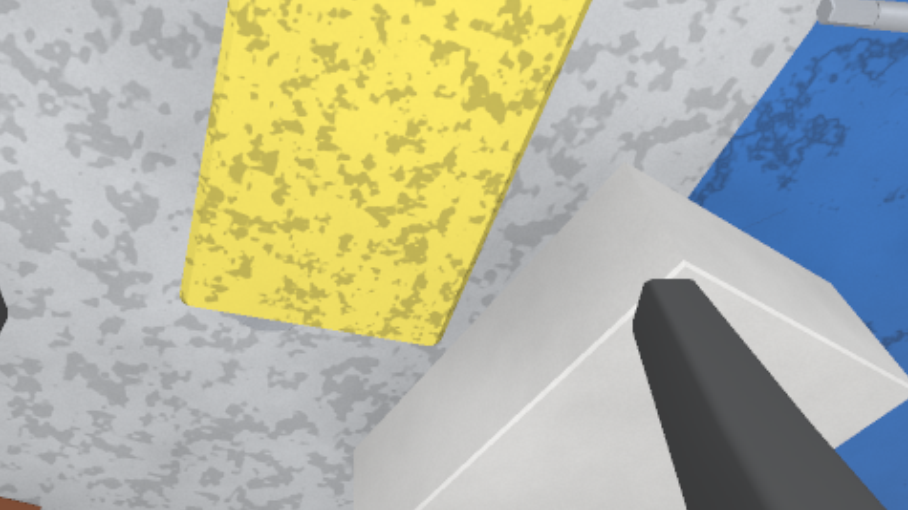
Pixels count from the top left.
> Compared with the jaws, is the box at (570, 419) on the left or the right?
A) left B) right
B)
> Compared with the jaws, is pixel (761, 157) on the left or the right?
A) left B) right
B)
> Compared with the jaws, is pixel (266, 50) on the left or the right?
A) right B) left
B)
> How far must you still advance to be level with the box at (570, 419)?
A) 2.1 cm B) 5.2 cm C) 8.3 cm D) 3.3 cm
D)
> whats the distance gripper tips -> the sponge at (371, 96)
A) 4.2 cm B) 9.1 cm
A)
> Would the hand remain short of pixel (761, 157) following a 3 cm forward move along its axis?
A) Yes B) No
A)
